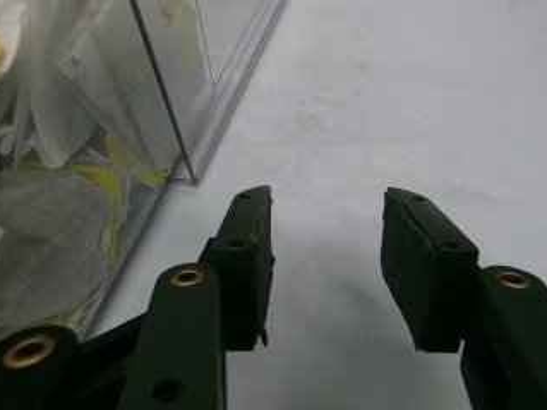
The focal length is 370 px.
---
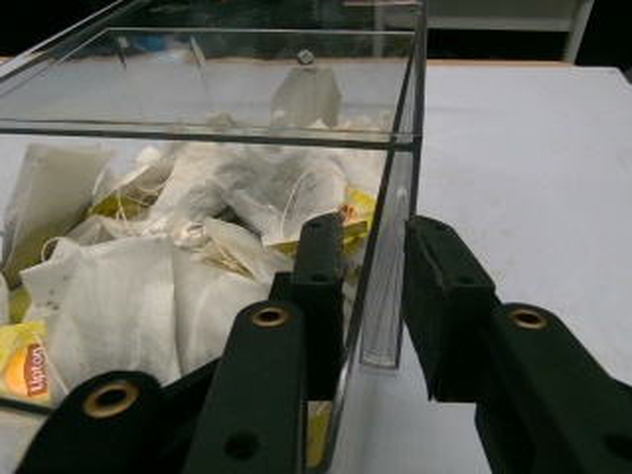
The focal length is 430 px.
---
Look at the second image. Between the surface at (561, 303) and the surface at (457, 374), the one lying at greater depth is the surface at (561, 303).
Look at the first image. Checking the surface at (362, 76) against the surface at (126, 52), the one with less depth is the surface at (126, 52).
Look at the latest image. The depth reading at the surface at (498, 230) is 238 millimeters.
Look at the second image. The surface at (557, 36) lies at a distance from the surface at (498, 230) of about 1924 millimeters.
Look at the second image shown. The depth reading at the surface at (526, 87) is 358 millimeters.
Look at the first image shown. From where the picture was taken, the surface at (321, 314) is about 117 millimeters away.
